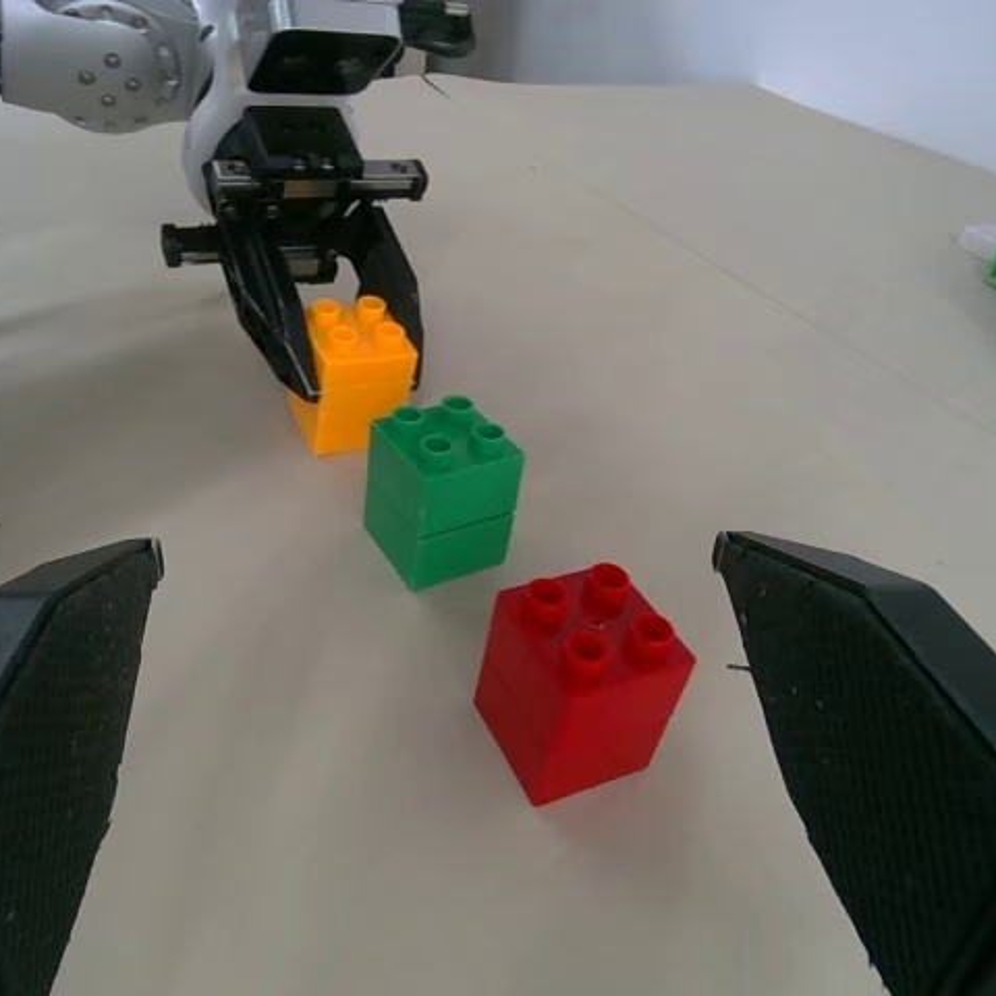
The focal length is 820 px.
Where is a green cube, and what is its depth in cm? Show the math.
Location: (447, 467)
Edges: (369, 482), (519, 449)
Span in the image = √((519 − 369)² + (482 − 449)²) = 154 px
True span ≈ 4.4 cm
Distance from the camera = focal length × true span / span in the image = 820 × 4.4 / 154 = 23.4 cm
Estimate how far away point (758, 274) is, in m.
0.445
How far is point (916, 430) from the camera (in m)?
0.326
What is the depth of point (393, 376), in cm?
26.0
